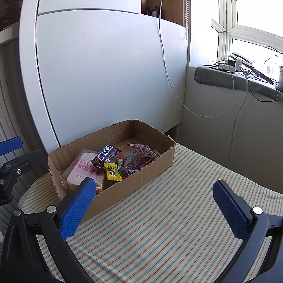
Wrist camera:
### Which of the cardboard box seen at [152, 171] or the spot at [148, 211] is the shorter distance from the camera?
spot at [148, 211]

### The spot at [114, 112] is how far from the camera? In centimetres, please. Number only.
42.7

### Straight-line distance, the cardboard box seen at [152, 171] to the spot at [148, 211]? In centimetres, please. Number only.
8.0

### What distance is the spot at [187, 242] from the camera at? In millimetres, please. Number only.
182

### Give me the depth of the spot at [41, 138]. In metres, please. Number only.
0.277

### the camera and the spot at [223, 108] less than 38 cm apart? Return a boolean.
false

